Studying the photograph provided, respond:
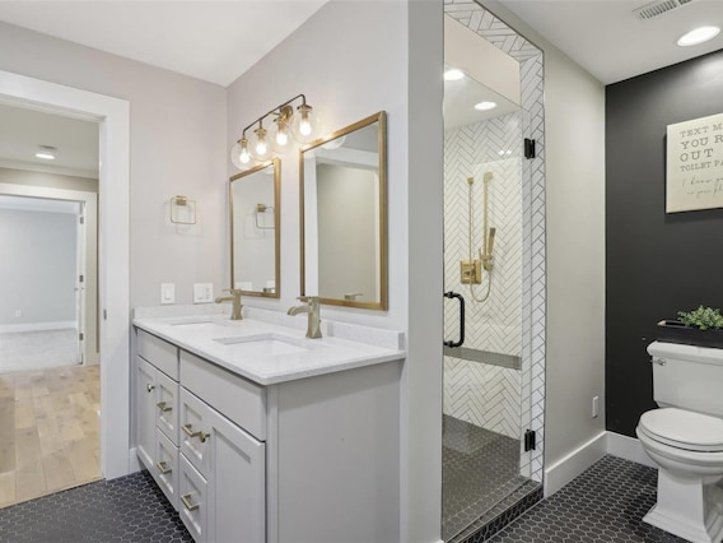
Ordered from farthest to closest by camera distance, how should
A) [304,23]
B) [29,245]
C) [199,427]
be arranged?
[29,245] → [304,23] → [199,427]

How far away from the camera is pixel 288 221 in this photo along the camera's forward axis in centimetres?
218

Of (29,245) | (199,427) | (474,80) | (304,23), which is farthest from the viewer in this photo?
(29,245)

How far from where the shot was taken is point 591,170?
2568 mm

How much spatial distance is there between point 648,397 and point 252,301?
2.42 metres

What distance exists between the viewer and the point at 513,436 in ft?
8.97

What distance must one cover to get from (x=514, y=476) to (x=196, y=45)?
113 inches

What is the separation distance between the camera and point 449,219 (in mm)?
3118

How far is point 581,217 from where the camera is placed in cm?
248

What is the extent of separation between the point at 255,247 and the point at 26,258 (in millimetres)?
7609

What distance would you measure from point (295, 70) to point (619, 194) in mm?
2067

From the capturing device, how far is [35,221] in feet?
25.4

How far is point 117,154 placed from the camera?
234 cm

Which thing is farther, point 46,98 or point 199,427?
point 46,98

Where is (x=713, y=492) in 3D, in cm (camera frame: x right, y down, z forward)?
(172, 108, 209)

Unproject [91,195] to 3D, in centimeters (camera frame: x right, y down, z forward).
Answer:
(-317, -89, 491)

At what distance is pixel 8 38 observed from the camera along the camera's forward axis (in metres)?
2.05

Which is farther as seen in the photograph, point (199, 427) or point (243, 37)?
point (243, 37)

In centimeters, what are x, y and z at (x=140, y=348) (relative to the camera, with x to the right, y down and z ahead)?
(-123, 43, 234)

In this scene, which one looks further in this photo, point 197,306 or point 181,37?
point 197,306

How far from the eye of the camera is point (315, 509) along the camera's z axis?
1.35m

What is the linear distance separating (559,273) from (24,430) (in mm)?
3708

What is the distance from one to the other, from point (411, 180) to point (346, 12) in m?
0.84
